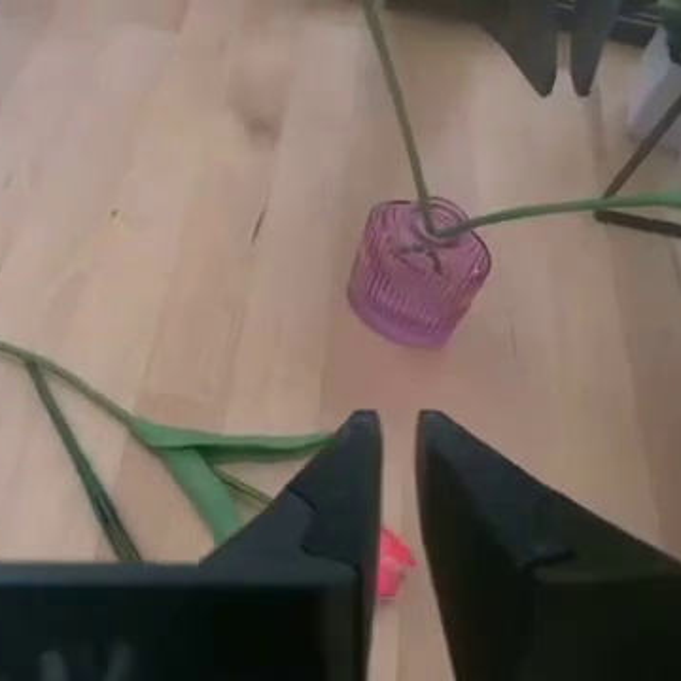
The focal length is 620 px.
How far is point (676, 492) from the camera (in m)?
0.335
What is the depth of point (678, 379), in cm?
37.4
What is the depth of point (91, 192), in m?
0.375
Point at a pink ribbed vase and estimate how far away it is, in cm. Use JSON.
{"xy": [417, 273], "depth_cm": 31.0}
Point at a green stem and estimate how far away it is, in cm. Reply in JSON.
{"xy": [407, 133], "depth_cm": 44.2}
